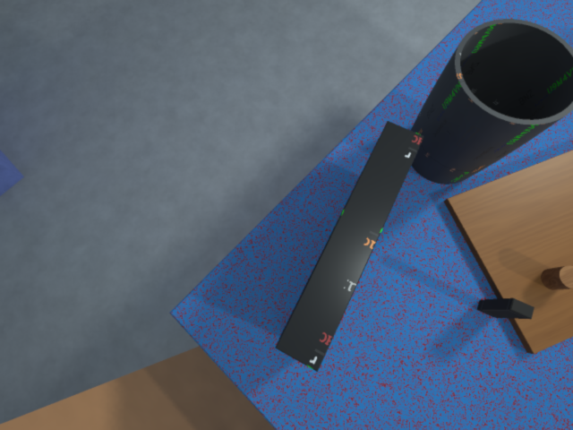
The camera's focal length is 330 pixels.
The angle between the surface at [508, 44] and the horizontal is 89°.
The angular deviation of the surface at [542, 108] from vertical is 1°.
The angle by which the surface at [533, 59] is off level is 89°.
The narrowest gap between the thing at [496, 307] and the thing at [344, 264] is 148 mm.
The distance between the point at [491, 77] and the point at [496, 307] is 246 mm.
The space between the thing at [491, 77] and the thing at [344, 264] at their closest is 40 mm.
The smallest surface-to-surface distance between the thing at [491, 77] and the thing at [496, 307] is 137 mm.
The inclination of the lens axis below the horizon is 74°.
